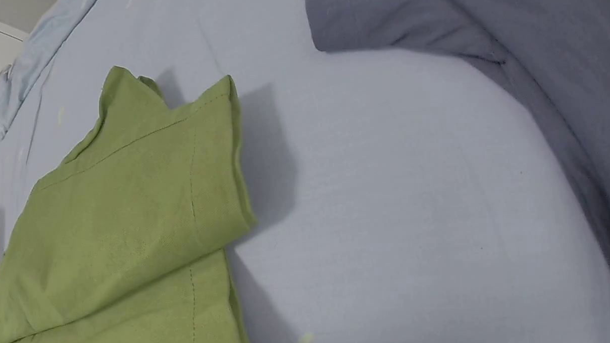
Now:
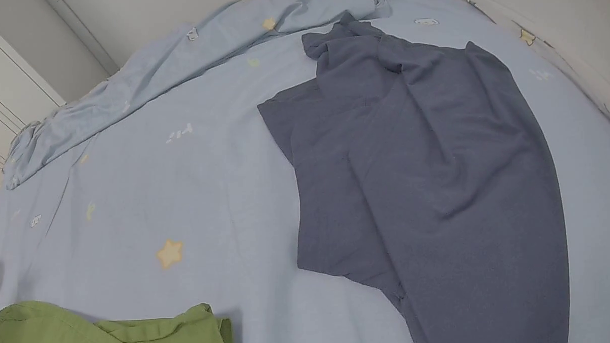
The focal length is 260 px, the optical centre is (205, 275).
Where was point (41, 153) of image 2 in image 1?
[17, 90]
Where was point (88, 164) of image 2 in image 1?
[56, 74]
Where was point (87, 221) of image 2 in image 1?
[58, 126]
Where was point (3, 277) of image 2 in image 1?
[5, 222]
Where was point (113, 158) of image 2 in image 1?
[77, 53]
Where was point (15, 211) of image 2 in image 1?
[7, 156]
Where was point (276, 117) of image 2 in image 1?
out of view
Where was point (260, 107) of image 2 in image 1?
out of view
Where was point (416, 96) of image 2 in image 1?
out of view
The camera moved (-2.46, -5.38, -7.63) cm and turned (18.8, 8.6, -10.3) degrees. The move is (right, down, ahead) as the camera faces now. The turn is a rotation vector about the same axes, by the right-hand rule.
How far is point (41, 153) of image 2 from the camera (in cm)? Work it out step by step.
In image 1: (17, 90)
Lens distortion: too large to triangulate
Estimated depth: about 74.0 cm
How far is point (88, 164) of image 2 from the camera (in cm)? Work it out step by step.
In image 1: (56, 74)
Lens distortion: too large to triangulate
Estimated depth: about 52.9 cm
